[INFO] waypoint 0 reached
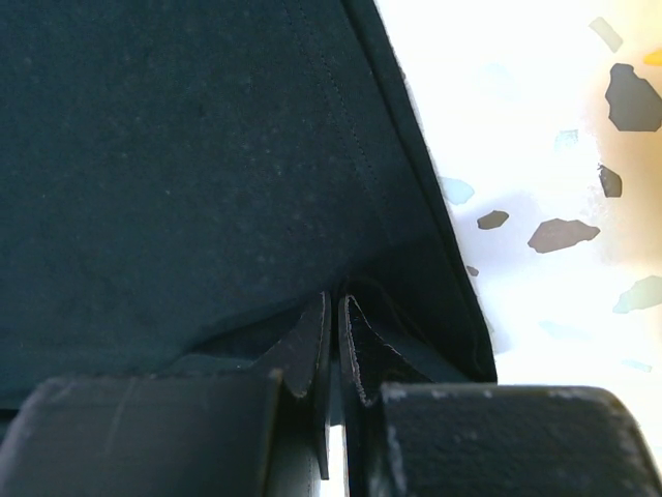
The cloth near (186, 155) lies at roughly 16.5 cm from the camera.
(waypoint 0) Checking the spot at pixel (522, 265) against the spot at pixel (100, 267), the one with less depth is the spot at pixel (522, 265).
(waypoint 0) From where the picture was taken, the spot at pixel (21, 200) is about 20.1 cm away.
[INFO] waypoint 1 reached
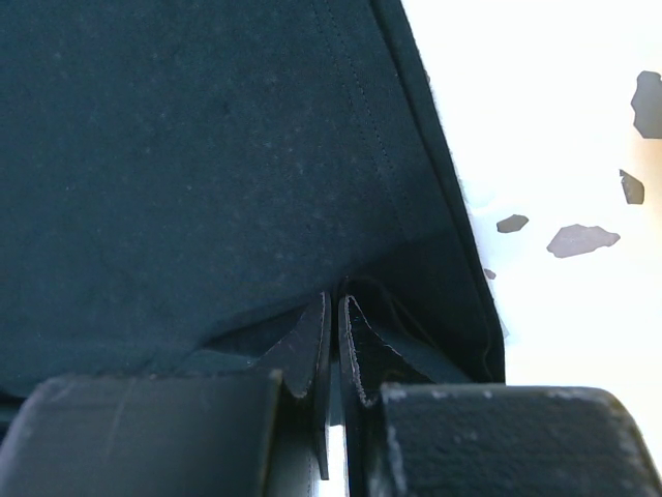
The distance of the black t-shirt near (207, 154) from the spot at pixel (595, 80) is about 13.8 cm.
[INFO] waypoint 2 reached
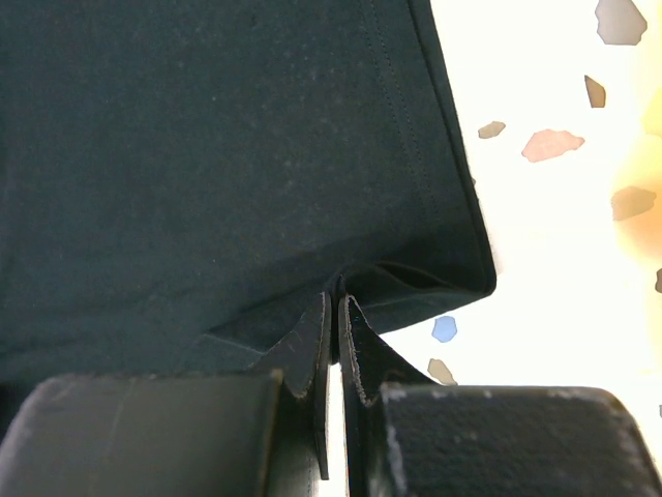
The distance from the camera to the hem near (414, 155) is 17.4 cm.
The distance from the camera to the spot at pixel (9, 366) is 37.5 cm.
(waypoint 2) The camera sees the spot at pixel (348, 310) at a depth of 12.4 cm.
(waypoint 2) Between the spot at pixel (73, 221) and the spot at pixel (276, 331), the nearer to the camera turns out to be the spot at pixel (276, 331).
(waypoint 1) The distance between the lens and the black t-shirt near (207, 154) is 16.8 cm.
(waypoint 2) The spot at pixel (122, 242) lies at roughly 26.3 cm from the camera.
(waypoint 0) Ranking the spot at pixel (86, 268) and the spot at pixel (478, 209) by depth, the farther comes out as the spot at pixel (86, 268).
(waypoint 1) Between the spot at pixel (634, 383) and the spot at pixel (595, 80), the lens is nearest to the spot at pixel (595, 80).
